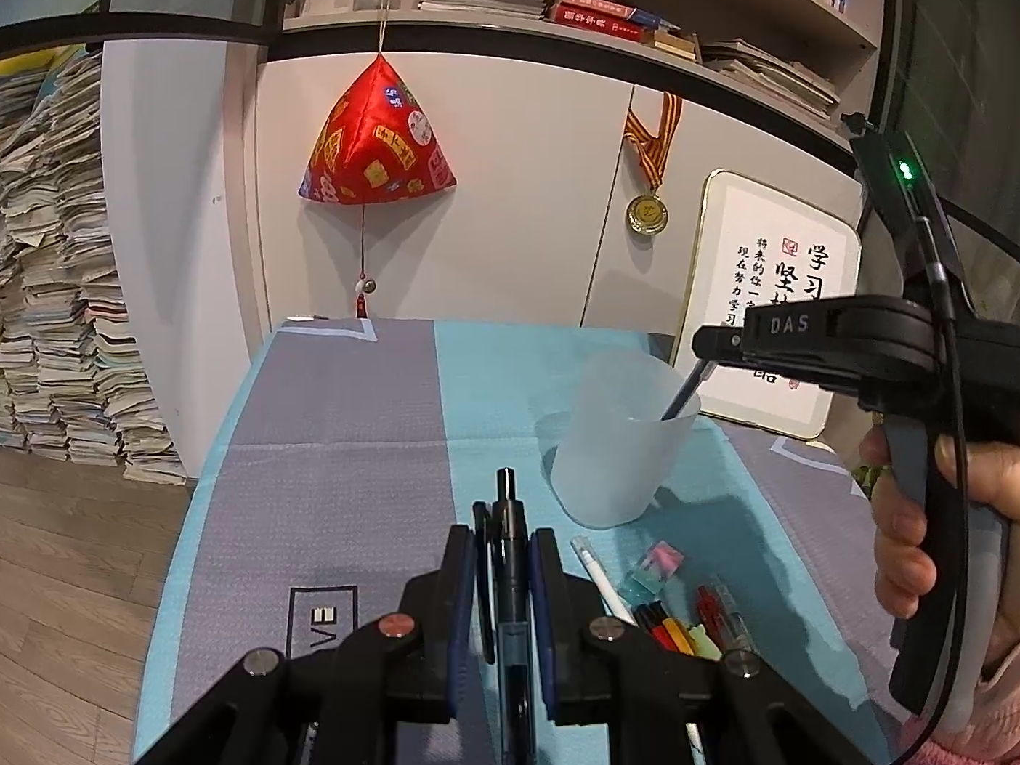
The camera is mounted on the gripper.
(1) Were this image turned on its side counterclockwise, would the red ornament be shown above or below the translucent cup?
Solution: below
(2) Between the eraser and the red ornament, which would min() with key set to pixel x return, the red ornament or the eraser?
Solution: the red ornament
